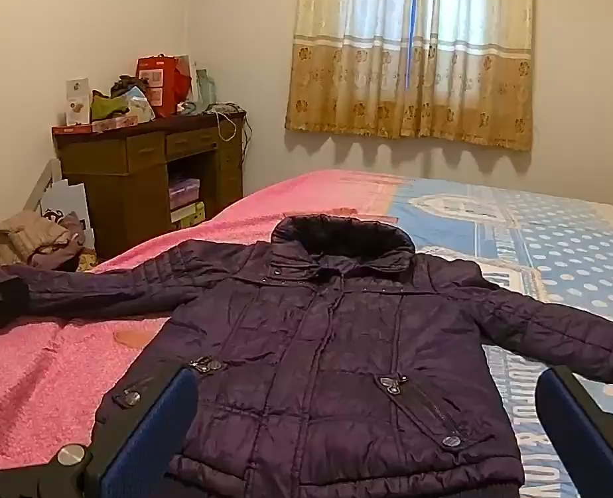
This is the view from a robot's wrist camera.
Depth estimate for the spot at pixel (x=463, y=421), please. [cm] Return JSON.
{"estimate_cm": 32.3}
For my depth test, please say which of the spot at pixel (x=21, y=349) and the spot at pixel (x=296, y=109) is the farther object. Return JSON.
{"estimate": "spot at pixel (x=296, y=109)"}
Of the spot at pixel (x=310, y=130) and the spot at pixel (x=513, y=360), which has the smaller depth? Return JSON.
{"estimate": "spot at pixel (x=513, y=360)"}
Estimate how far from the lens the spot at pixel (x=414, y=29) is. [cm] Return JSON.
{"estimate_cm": 195.0}
